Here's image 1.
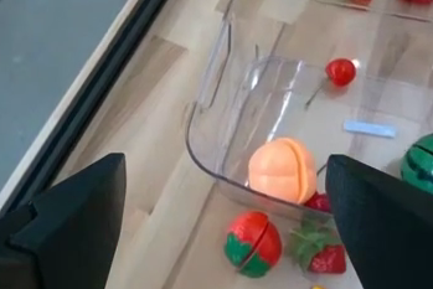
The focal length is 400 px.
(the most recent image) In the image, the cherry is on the right.
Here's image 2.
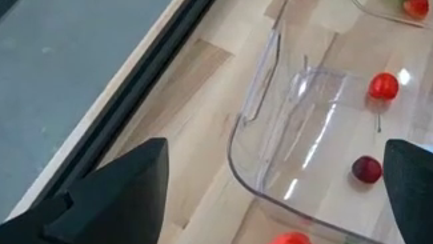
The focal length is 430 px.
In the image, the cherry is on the right.
